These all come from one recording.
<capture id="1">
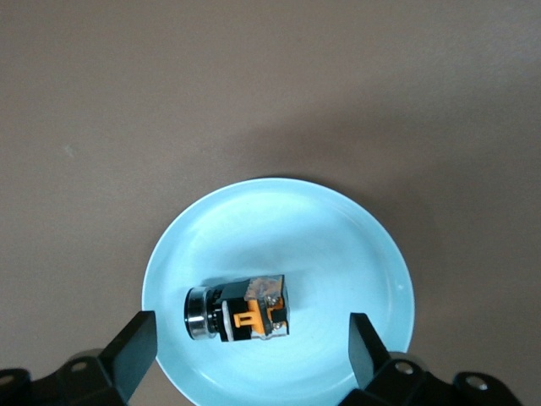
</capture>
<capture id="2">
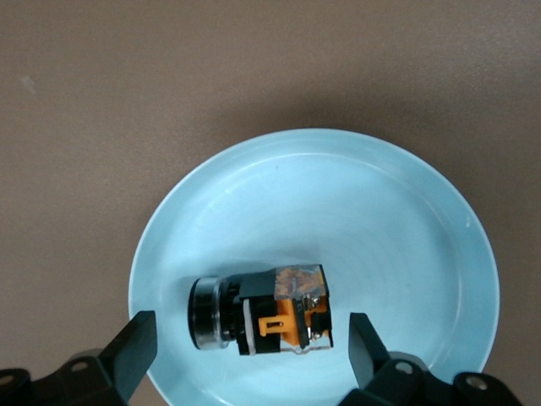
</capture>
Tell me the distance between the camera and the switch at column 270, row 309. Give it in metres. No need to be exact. 0.15 metres
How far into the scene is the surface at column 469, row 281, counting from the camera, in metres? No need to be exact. 0.17 metres
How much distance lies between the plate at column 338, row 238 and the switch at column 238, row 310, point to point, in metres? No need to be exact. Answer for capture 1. 0.08 metres
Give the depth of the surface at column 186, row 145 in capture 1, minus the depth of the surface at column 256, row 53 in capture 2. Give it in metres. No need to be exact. 0.07 metres
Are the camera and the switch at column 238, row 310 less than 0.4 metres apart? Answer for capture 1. Yes
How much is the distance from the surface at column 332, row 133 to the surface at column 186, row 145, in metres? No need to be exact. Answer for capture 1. 0.10 metres
